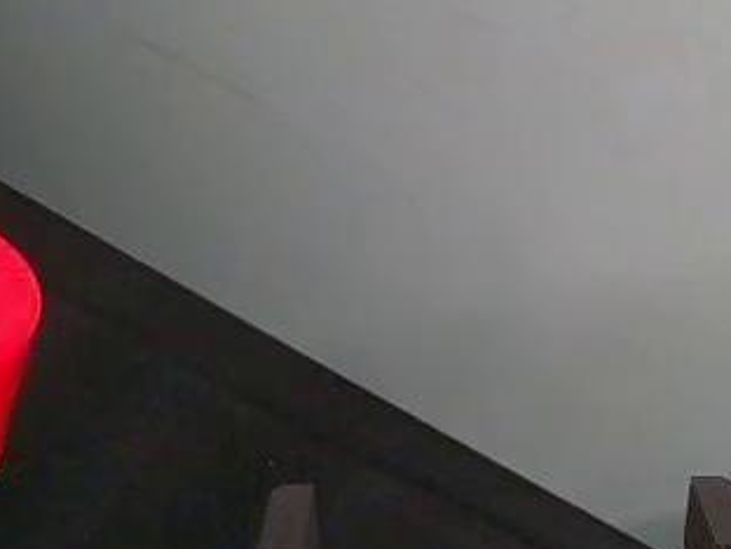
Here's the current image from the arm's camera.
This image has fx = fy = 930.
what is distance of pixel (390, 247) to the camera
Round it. Estimated at 72 centimetres.
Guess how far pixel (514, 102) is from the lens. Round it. The camera is 63 centimetres from pixel (514, 102).
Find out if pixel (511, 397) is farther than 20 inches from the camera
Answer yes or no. yes
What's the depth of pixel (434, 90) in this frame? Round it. I'd say 64 centimetres.
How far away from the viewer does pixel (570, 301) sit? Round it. Around 69 centimetres.
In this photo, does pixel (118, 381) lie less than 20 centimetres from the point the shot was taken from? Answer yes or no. no
